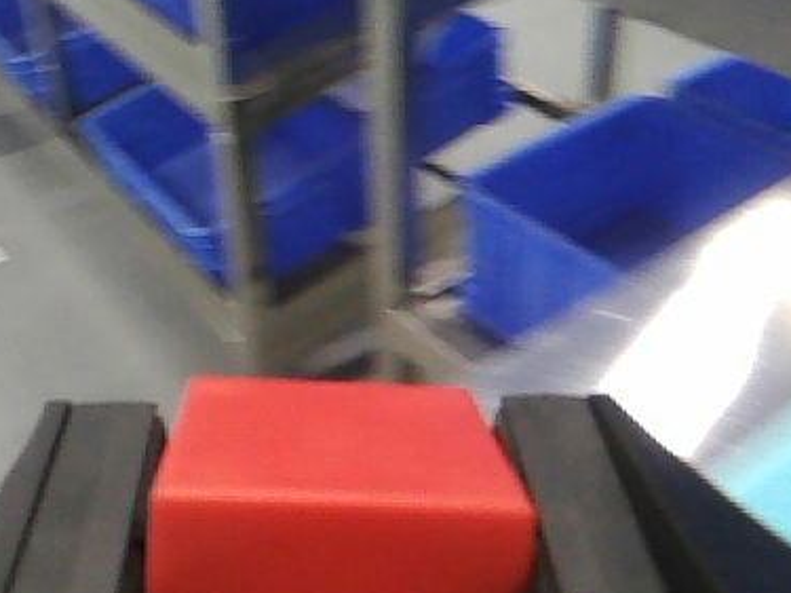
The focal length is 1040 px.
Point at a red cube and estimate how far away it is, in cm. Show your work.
Pixel: (340, 541)
Edge pixels: (148, 551), (532, 551)
Apparent size = 532 - 148 = 384 px
Actual size: about 3.3 cm
Depth = focal length * actual size / apparent size = 1040 * 3.3 / 384 = 8.9 cm
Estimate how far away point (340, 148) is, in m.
1.570
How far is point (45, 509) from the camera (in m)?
0.094
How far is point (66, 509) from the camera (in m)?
0.094
